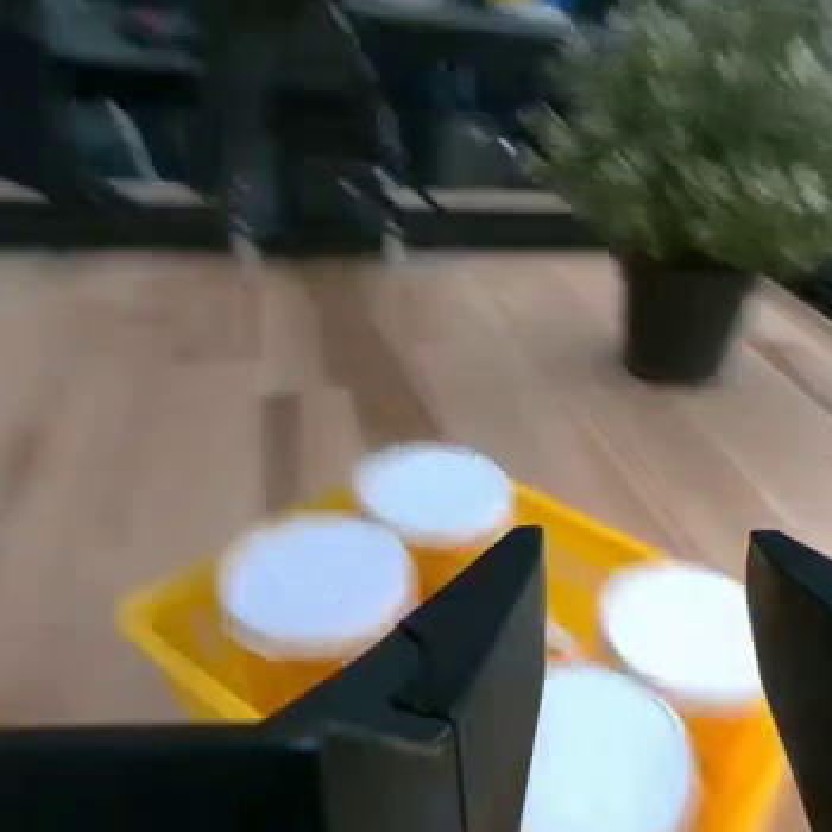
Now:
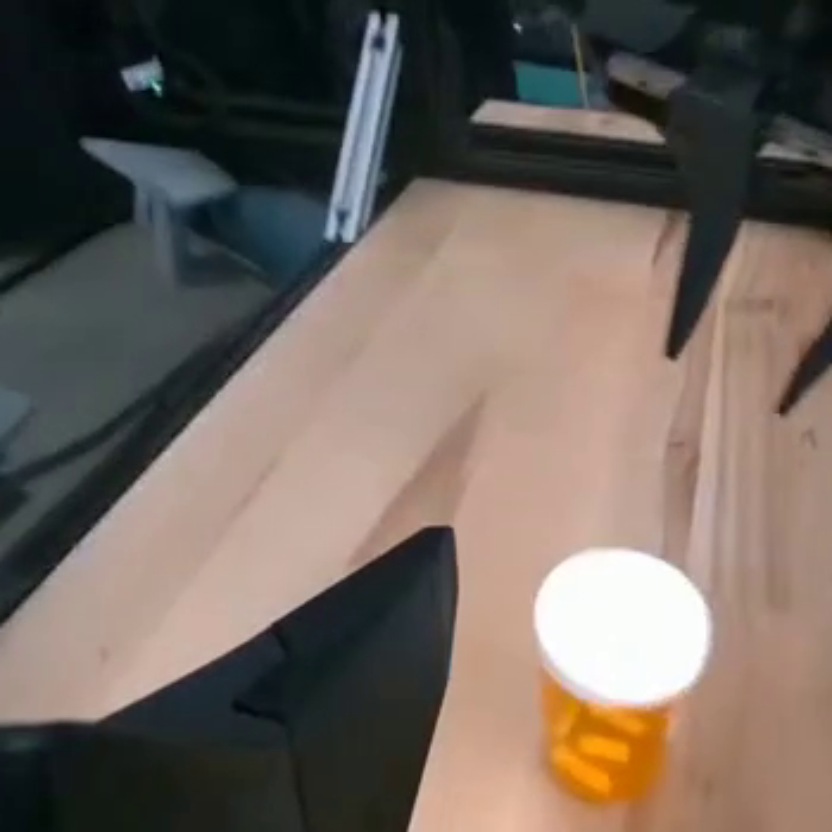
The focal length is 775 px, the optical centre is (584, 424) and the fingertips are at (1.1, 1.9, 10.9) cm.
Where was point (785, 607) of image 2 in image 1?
[124, 541]
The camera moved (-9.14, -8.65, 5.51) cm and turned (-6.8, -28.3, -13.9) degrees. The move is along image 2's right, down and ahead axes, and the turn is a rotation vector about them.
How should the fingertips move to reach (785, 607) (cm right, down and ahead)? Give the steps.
Match in image 1: (124, 541)
Lens distortion: small
Without the rotation = (124, 541) rotated by (6.8, 28.3, 13.9) degrees = (548, 383)
Disparity in x = 548 − 785 = -237 px
Pixels from centre = 548 − 584 = -36 px
Depth = (focal length × move right − pixels from centre × move ahead) ÷ disparity = (775 × (-9.14) − (-36) × 5.51) ÷ (-237) = (-7083.5 − (-198.36)) ÷ (-237) = -6885.14 ÷ (-237) = 29.1 cm
Right of the camera = (x − centre x) × depth ÷ focal length = (785 − 584) × 29.1 ÷ 775 = 7.5 cm
Down from the camera = (y − centre y) × depth ÷ focal length = (607 − 424) × 29.1 ÷ 775 = 6.9 cm
Offset = (right, down, depth) − fingertips = (7.5, 6.9, 29.1) − (1.1, 1.9, 10.9) = (6.4, 5.0, 18.2) cm
If I closed now, would that point be between the fingertips? no
